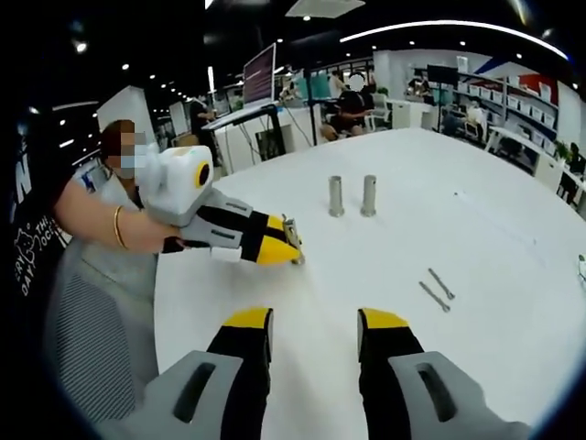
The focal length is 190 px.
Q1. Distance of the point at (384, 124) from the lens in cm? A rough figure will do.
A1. 310 centimetres from the camera.

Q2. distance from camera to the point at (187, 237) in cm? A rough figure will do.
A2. That's 16 centimetres.

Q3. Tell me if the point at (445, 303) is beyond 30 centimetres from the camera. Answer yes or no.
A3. no

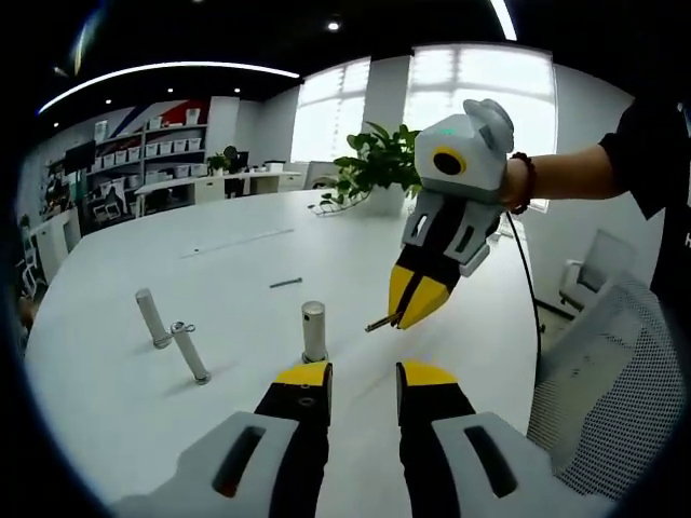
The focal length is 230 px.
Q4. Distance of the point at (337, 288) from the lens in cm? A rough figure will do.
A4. 33 centimetres from the camera.

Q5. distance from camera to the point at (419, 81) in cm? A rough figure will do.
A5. That's 202 centimetres.

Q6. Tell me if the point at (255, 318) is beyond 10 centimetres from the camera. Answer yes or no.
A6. yes

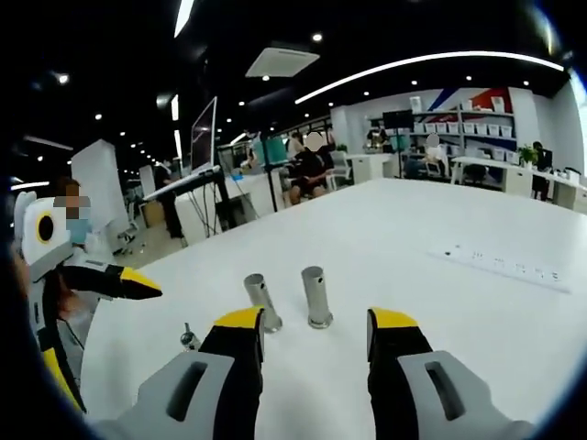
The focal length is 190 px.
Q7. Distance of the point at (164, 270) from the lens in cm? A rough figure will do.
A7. 32 centimetres from the camera.

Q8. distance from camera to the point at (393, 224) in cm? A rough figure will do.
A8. That's 38 centimetres.

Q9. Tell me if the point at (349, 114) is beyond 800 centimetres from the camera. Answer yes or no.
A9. no

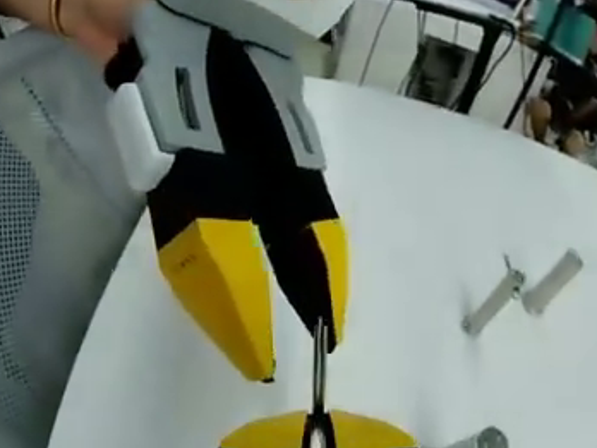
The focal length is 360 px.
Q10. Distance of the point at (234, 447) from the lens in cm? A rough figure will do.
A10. 8 centimetres from the camera.

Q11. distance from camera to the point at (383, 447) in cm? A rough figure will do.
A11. That's 8 centimetres.

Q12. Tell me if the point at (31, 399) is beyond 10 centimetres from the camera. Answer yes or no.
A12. yes

